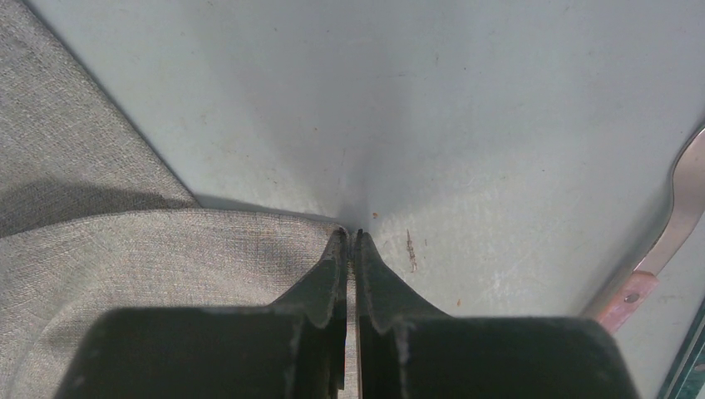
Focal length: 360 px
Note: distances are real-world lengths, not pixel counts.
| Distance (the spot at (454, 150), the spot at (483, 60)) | 32 millimetres. |
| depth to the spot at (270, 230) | 150 millimetres. |
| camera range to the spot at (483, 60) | 113 millimetres. |
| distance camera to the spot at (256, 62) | 116 millimetres. |
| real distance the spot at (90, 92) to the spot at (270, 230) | 80 millimetres. |
